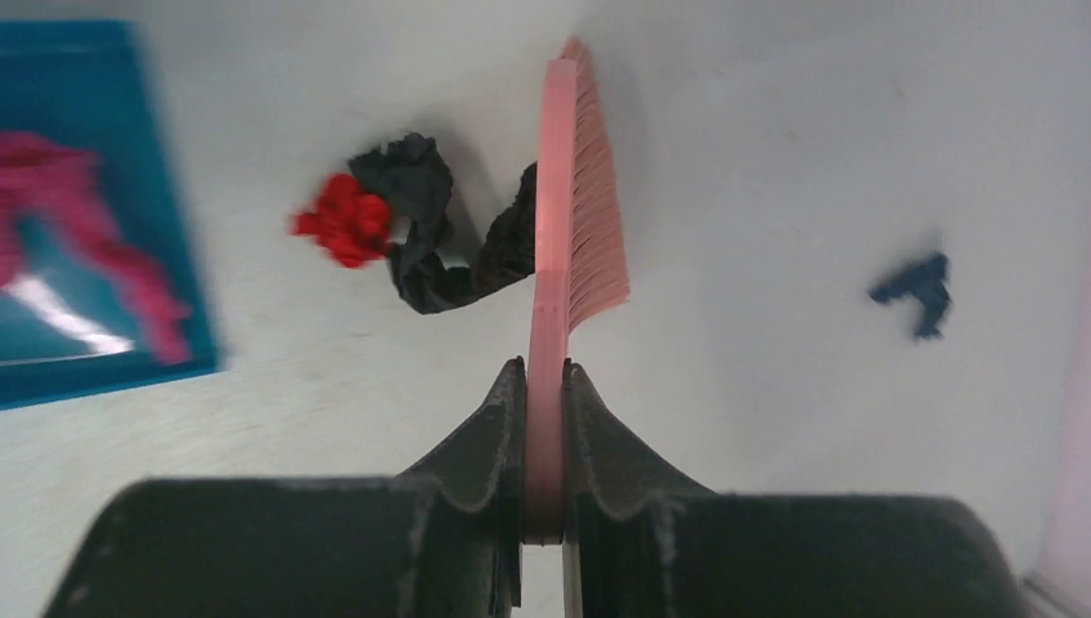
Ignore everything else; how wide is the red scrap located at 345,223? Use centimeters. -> about 3.5 centimeters
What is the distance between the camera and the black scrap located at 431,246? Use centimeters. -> about 22.8 centimeters
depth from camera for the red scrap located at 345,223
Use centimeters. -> about 20.5 centimeters
